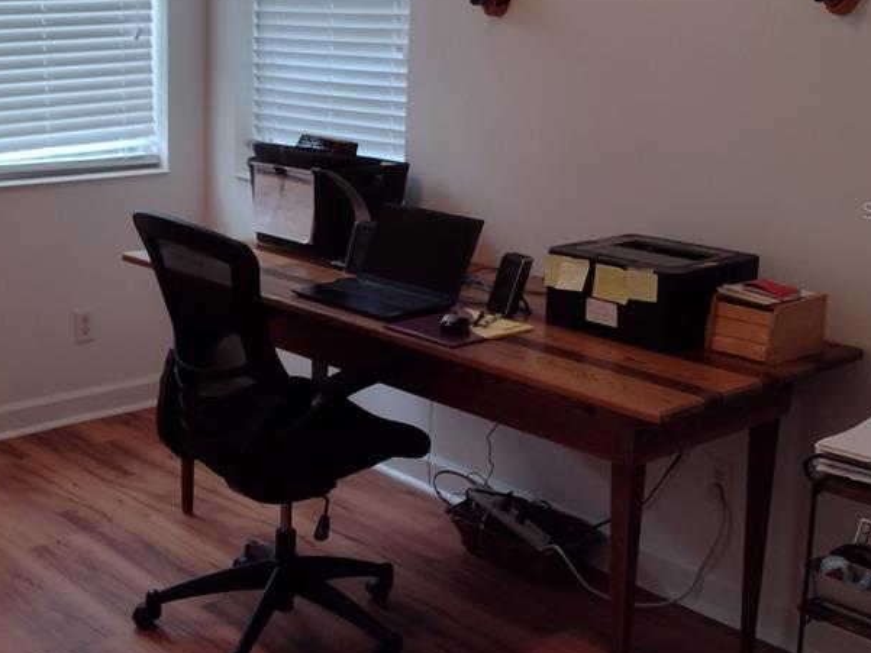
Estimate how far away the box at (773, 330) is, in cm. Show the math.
Edges: (707, 321), (825, 333)
Real size ≈ 26.3 cm
Size in pixels = √((825 - 707)² + (333 - 321)²) = 119 px
Focal length ≈ 1360 px
Distance = focal length · real size / size in pixels = 1360 · 26.3 / 119 = 300.6 cm
